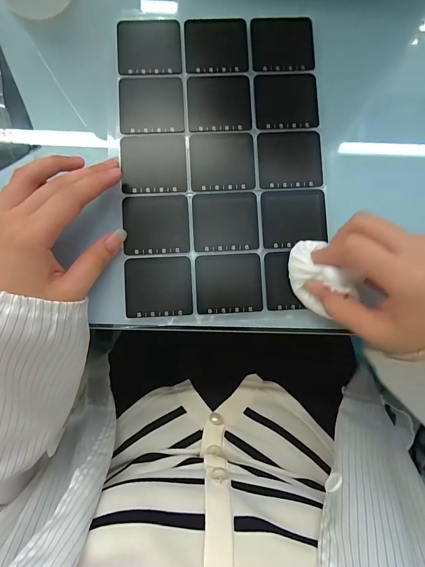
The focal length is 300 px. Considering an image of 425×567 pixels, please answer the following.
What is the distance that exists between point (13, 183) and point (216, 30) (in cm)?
21.7

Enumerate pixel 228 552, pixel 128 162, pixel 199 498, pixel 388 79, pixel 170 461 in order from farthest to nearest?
pixel 388 79, pixel 170 461, pixel 128 162, pixel 199 498, pixel 228 552

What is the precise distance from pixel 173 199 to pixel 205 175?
0.034 meters

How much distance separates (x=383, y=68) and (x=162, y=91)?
0.408 meters

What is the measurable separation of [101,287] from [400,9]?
56.0 cm

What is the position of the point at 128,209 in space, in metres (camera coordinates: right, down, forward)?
(-0.072, -0.063, 0.258)

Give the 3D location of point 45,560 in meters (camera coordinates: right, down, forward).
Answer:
(-0.101, 0.166, 0.182)

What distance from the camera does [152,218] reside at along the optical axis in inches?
10.18

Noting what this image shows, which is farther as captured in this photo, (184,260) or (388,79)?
(388,79)

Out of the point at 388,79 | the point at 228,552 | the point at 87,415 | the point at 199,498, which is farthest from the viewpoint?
the point at 388,79

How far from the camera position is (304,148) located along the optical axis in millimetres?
264

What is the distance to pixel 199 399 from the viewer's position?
1.104 ft

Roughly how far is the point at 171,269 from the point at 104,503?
18.8 cm

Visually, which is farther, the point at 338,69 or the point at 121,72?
the point at 338,69

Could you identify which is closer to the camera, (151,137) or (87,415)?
(151,137)

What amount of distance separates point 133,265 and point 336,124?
486 millimetres

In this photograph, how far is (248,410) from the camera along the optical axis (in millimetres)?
330

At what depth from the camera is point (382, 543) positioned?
8.42 inches

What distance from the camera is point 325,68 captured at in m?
0.496

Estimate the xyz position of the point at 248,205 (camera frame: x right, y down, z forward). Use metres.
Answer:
(0.031, -0.067, 0.260)

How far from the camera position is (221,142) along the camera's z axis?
0.864ft

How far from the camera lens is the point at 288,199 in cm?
26.1

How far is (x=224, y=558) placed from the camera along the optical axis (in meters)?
0.201
